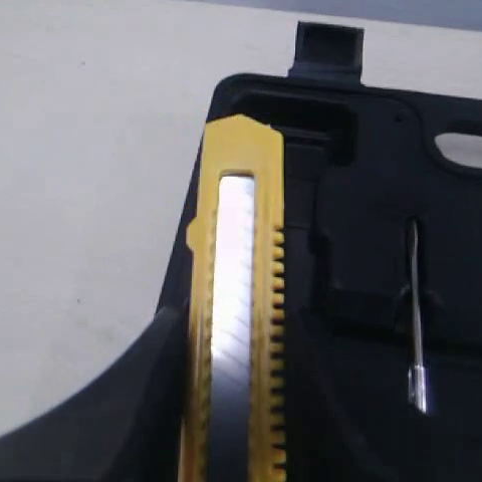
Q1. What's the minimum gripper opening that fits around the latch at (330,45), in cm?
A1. I'd say 3.1 cm.

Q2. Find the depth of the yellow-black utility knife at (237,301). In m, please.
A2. Its depth is about 0.114 m.

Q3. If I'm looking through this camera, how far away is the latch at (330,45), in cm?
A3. 23.0 cm, roughly.

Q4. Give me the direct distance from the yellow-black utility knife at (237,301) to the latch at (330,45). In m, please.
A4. Estimated: 0.160 m.

